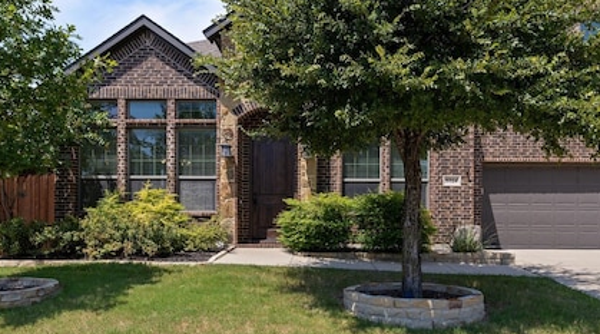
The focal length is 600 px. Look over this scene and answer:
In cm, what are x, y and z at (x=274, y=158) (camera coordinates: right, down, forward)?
(-60, -21, 1421)

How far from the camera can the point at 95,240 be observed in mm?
11660

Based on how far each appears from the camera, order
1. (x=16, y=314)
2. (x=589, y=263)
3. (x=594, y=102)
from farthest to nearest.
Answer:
(x=589, y=263)
(x=16, y=314)
(x=594, y=102)

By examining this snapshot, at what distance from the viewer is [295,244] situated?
1240 cm

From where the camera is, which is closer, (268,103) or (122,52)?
(268,103)

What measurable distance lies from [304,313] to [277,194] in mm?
6689

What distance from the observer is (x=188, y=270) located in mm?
10143

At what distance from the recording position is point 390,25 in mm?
6396

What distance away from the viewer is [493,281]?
31.6 feet

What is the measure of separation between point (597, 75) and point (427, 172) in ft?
24.2

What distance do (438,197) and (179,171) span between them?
6031 mm

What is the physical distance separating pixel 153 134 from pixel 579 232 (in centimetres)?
1065

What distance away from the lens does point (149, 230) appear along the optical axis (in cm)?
1167

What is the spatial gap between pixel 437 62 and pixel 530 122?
1.39 m

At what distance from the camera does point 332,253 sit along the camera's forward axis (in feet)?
40.6

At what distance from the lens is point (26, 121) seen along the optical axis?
838 centimetres

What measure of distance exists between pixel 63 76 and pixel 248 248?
620cm

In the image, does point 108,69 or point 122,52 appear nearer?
point 108,69

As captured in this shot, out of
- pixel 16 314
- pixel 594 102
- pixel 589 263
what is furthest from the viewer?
pixel 589 263

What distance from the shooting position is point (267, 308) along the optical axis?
25.4 feet

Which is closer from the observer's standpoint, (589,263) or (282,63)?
(282,63)

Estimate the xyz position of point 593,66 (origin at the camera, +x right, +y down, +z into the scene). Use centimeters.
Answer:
(328, -112, 665)

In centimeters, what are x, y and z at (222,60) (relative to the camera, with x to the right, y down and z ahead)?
(-100, -137, 779)
